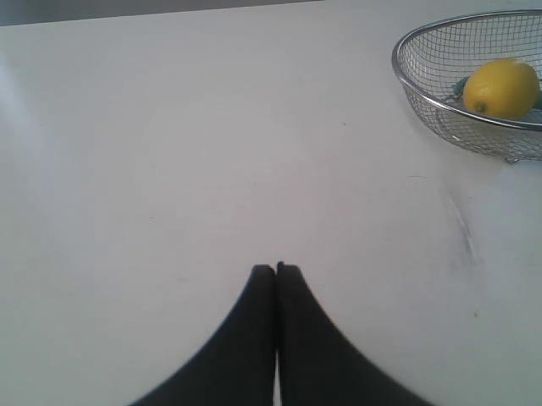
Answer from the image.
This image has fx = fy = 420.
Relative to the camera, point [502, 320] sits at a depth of 24.9 centimeters.
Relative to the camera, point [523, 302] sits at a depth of 25.8 centimeters.
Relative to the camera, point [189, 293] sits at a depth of 26.8 centimeters.
